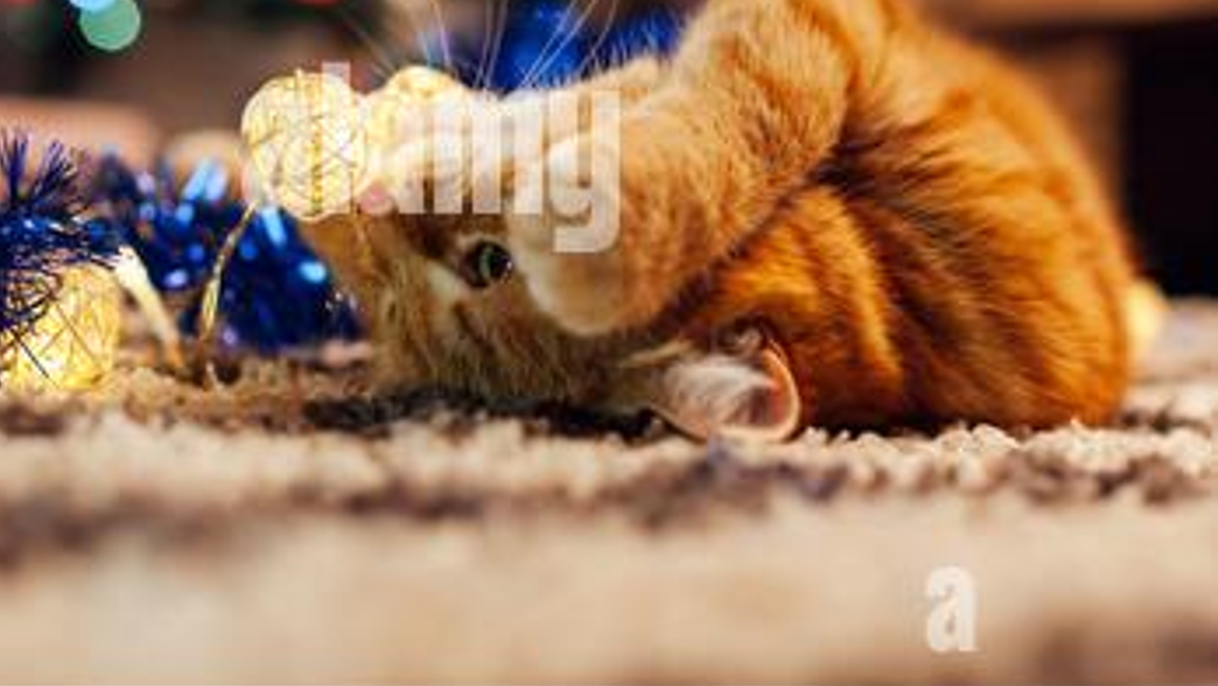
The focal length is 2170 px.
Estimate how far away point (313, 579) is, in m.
0.59
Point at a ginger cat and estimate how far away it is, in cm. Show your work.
Pixel: (778, 236)
Edge pixels: (330, 264), (1107, 208)
Apparent size = sqrt((1107 - 330)^2 + (264 - 208)^2) = 779 px
Real size ≈ 29.0 cm
Distance from the camera = focal length * real size / apparent size = 2170 * 29.0 / 779 = 80.8 cm
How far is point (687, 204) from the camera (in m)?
0.73
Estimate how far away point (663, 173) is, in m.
0.73
